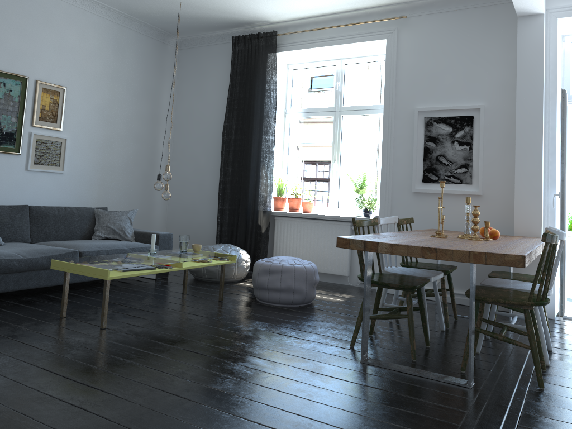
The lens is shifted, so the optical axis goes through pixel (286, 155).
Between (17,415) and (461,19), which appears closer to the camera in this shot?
(17,415)

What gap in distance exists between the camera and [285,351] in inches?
118

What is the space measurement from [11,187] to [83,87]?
140 centimetres

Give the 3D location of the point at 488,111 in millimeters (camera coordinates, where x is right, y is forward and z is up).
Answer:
(2000, 4860, 433)

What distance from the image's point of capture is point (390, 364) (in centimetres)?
283

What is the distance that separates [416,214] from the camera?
5.11 meters

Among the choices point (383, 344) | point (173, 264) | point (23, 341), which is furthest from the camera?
point (173, 264)

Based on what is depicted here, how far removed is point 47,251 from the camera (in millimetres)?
4150

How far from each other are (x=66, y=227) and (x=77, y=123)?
1276 mm

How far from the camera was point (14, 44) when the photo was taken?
198 inches

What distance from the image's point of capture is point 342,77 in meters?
6.25

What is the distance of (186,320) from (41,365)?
1.20 m

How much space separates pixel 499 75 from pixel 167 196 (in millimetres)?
3368

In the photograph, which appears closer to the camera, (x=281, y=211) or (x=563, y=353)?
(x=563, y=353)

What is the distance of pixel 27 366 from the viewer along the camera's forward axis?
2.50m

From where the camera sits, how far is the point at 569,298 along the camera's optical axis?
5.51 meters

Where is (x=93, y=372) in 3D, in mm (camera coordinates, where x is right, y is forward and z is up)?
(-965, 2466, -1088)

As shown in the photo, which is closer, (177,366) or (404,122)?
(177,366)

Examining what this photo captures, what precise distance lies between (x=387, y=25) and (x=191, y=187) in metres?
3.31

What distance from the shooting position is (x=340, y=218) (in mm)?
5509

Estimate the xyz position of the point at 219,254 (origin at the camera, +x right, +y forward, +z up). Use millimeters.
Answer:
(-1232, 9157, -1846)

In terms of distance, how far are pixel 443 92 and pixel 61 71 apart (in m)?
4.17

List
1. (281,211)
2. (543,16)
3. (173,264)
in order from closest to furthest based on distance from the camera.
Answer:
(173,264), (543,16), (281,211)
